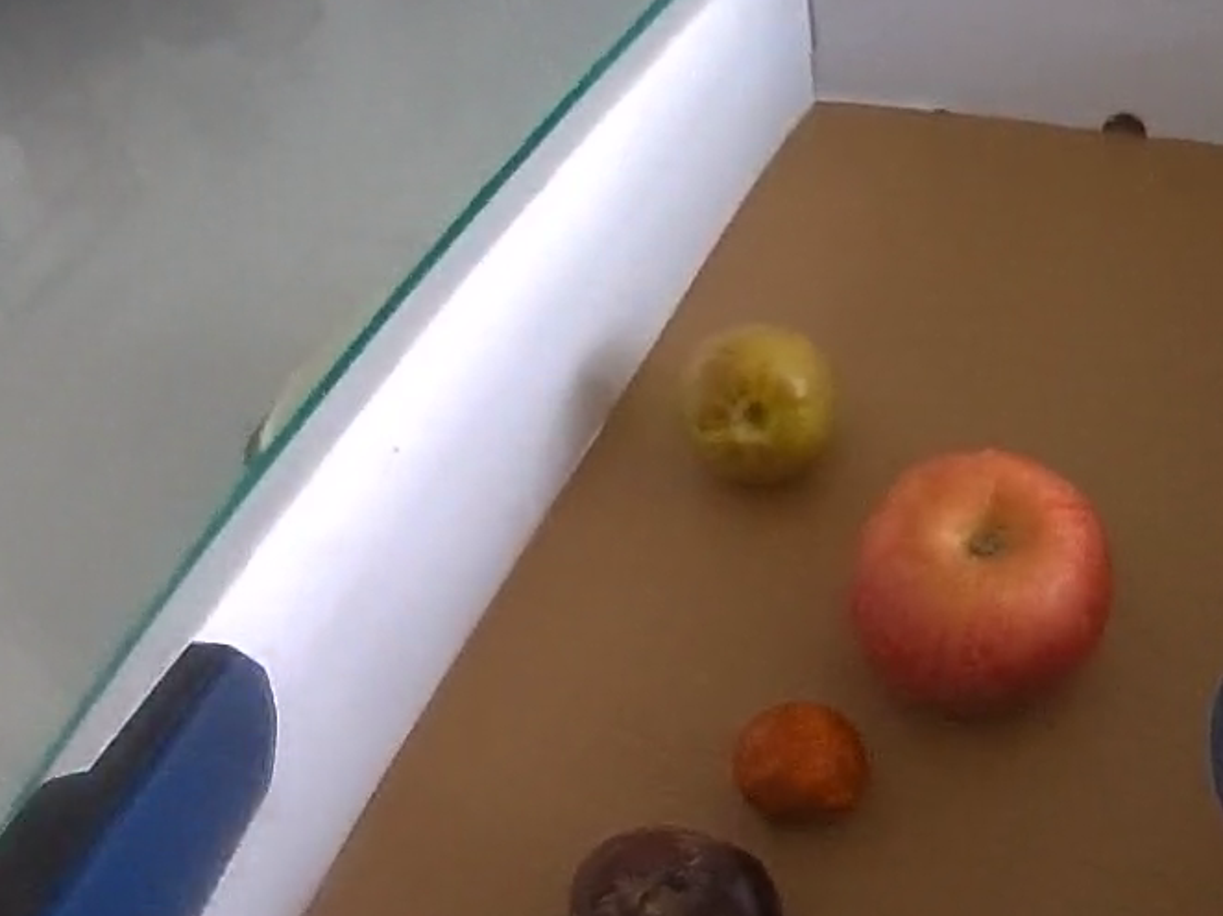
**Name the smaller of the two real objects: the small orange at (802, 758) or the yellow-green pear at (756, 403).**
The small orange

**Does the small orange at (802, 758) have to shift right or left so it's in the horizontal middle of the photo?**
Left

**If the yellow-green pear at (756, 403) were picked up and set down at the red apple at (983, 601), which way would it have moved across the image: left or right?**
Right

